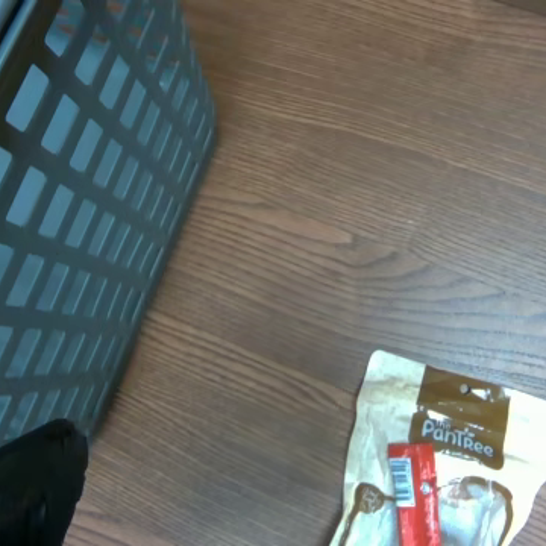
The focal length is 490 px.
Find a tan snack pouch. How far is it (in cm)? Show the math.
Location: (492, 426)
Edges: (348, 447), (542, 482)
Apparent span = √((542 − 348)² + (482 − 447)²) = 197 px
True span ≈ 14.6 cm
Distance from the camera = focal length × true span / apparent span = 490 × 14.6 / 197 = 36.3 cm
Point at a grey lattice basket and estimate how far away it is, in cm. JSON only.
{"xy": [9, 255], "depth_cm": 21.6}
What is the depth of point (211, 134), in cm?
41.2
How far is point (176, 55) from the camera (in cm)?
30.9
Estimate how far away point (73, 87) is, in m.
0.217
